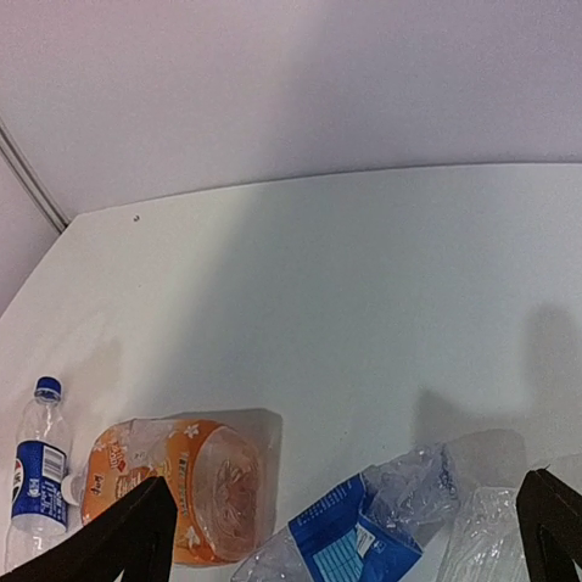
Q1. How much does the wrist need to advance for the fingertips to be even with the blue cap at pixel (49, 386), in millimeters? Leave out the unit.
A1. 235

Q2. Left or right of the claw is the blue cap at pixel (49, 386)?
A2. left

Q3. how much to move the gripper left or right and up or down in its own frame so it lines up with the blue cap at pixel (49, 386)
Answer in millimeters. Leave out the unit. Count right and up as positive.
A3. -325, -167

